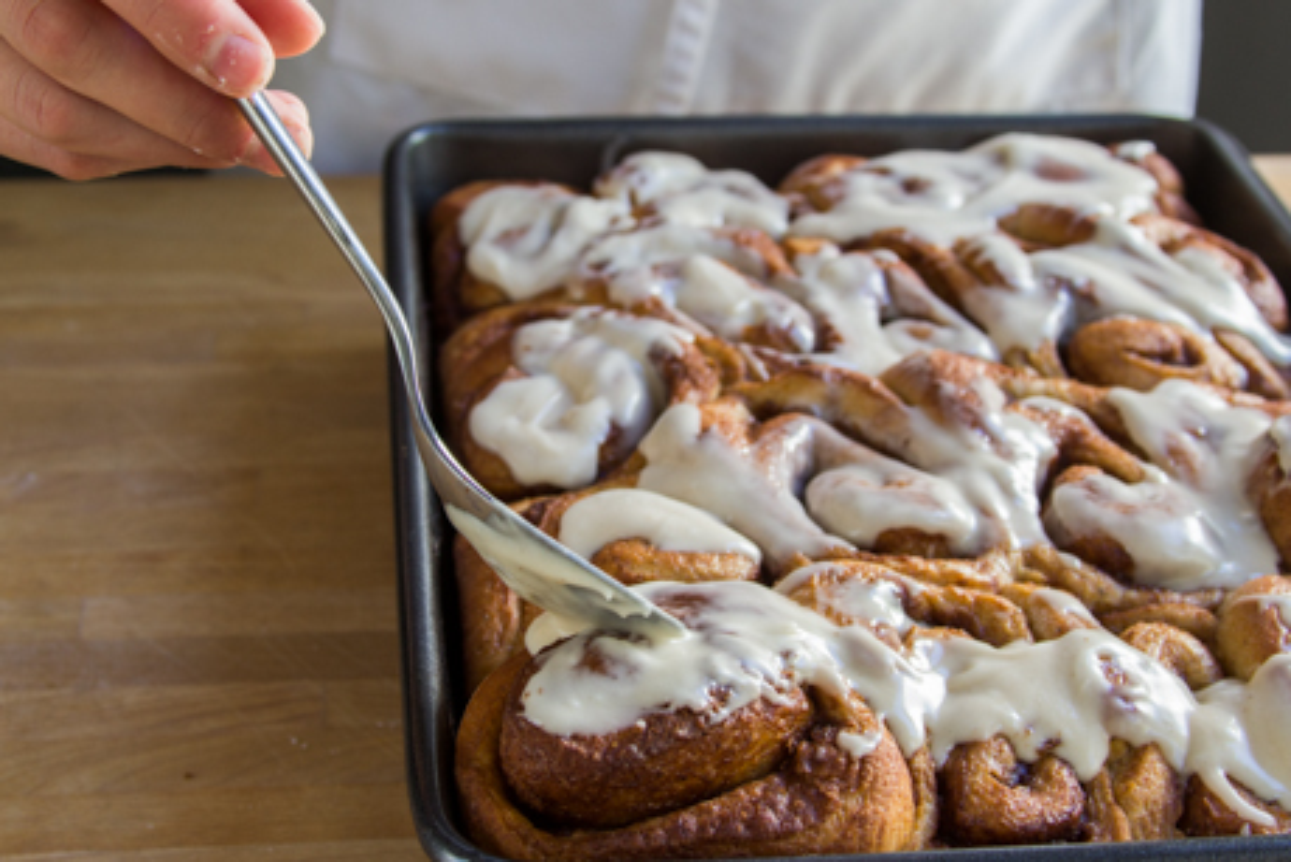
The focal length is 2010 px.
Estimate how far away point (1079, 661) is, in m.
0.493
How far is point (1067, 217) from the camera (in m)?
0.664
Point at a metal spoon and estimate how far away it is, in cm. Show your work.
Position in the image: (447, 475)
Edges: (239, 99), (599, 627)
Size in pixels = √((599 - 239)² + (627 - 99)²) = 639 px
True size ≈ 15.5 cm
Distance = focal length × true size / size in pixels = 2010 × 15.5 / 639 = 48.8 cm
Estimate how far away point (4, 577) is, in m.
0.609
